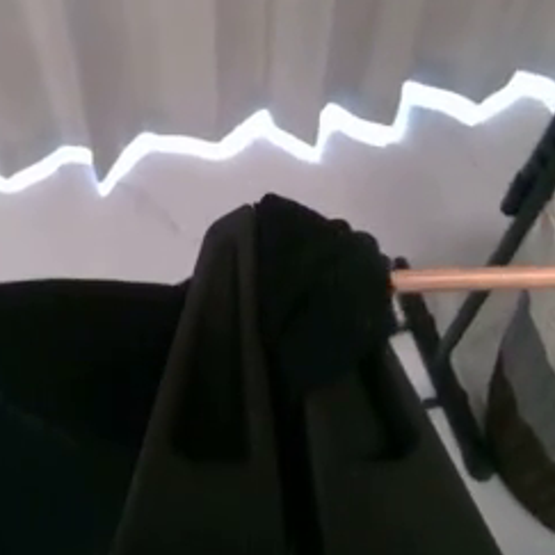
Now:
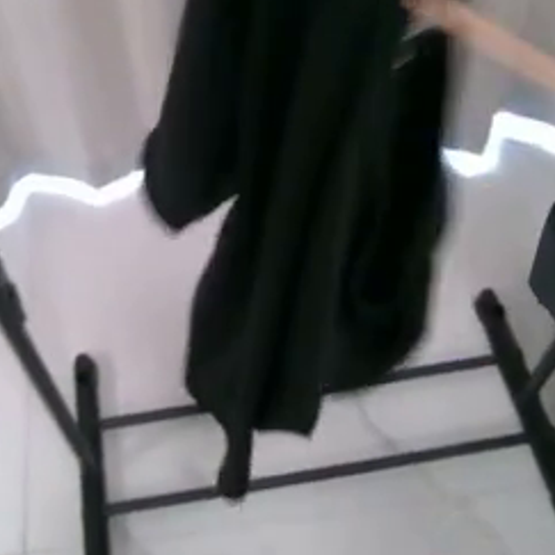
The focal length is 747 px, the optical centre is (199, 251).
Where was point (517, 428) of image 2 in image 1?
[430, 392]
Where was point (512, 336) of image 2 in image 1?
[424, 304]
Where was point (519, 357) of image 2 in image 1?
[431, 324]
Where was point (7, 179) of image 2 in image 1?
out of view
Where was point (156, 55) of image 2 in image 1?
[59, 36]
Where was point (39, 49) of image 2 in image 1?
out of view
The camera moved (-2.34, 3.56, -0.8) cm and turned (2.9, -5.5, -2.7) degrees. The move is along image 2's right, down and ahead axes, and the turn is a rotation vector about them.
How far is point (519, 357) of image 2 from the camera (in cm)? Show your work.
Match in image 1: (431, 324)
Lens distortion: small
Without the rotation = (431, 324) rotated by (-2.9, 5.5, 2.7) degrees = (509, 379)
Disparity in y = 379 − 357 = 22 px
Pixels from centre = 379 − 251 = 128 px
Depth = (focal length × move down − pixels from centre × move ahead) / disparity = (747 × 3.56 − 128 × (-0.8)) / 22 = (2659.32 − (-102.4)) / 22 = 2761.72 / 22 = 125.5 cm
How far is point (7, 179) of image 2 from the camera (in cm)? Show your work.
Match in image 1: out of view, so can't triangulate
Depth ≈ 150.9 cm
